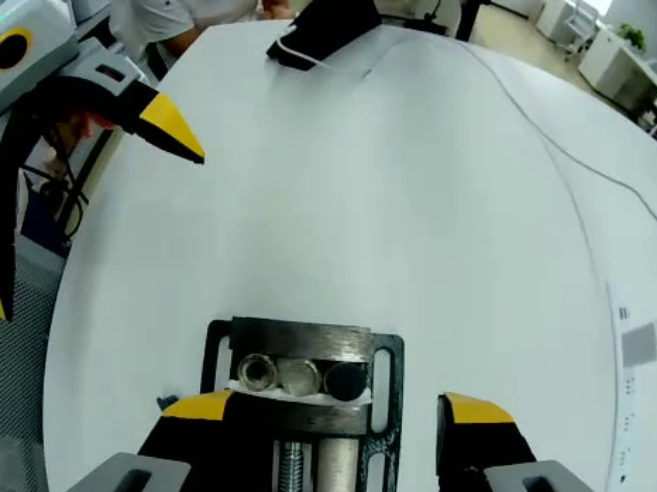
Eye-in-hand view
[request] Distance from camera: which is greater, the vise near (302, 340) or the stopper near (346, 382)?
[reply] It's the vise.
[request] Would the stopper near (346, 382) make it through a 0.0091 m-wide passage?
[reply] nope
[request] How far is the stopper near (346, 382) to the vise near (302, 340)?
[reply] Roughly 0.038 m.
